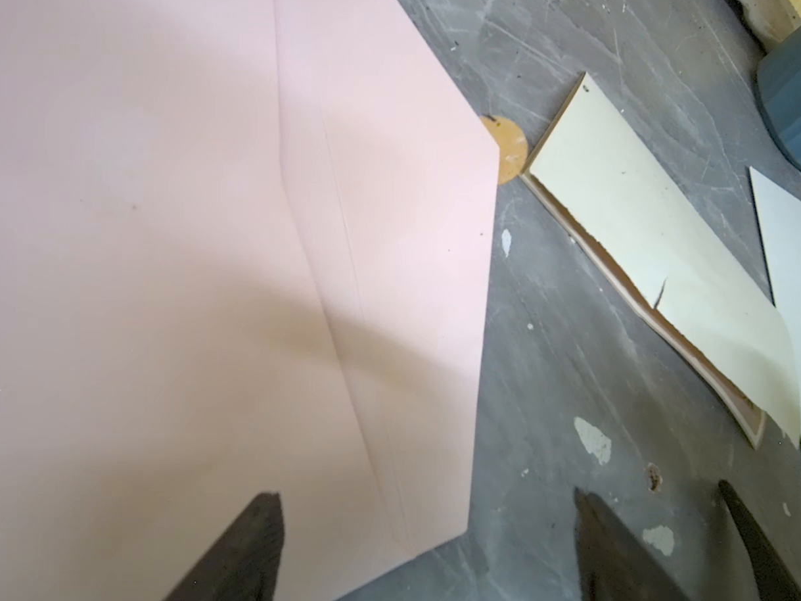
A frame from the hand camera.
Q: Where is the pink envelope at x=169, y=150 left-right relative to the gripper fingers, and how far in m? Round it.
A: left by 0.07 meters
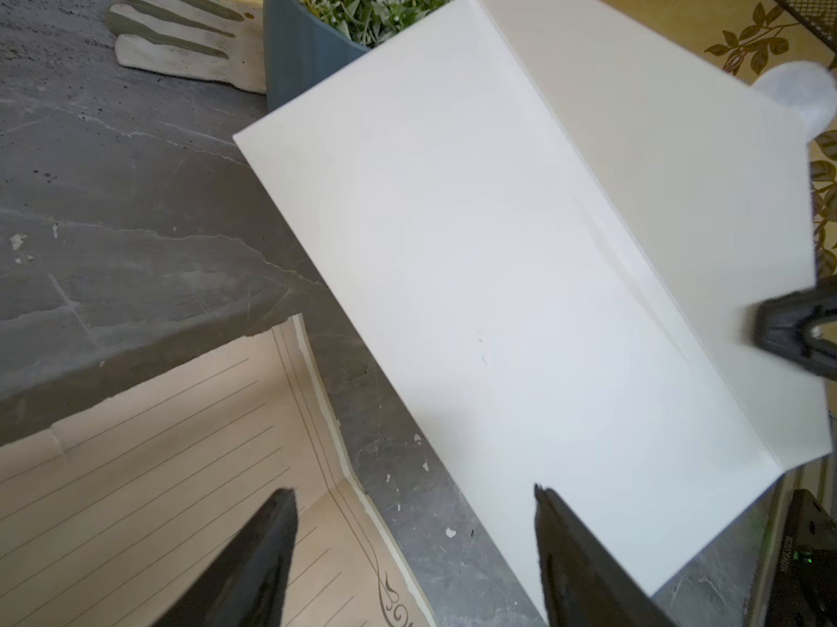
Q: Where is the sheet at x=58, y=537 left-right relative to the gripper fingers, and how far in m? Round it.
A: left by 0.13 meters
